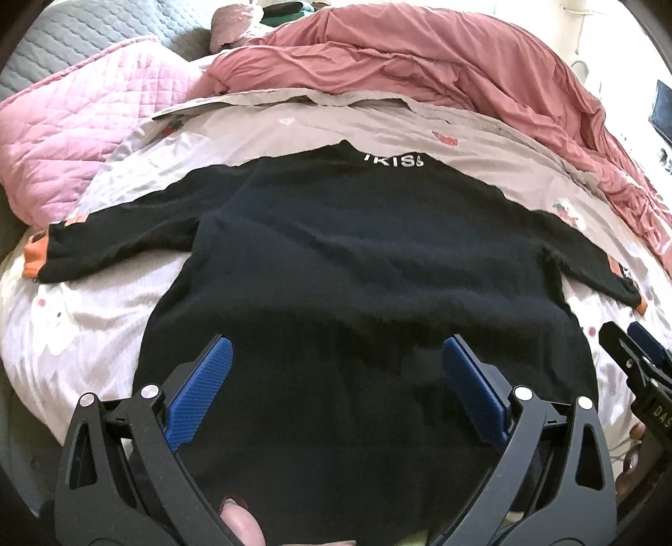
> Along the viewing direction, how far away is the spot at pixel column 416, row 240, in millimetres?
roughly 250 mm
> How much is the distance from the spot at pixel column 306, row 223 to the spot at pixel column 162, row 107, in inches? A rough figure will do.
roughly 22 in
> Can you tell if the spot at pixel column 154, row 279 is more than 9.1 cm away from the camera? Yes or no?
yes
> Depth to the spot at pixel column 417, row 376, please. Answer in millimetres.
roughly 158 mm
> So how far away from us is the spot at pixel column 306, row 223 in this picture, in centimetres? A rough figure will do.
roughly 26 cm
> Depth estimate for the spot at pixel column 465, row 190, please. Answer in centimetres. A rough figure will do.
roughly 32 cm
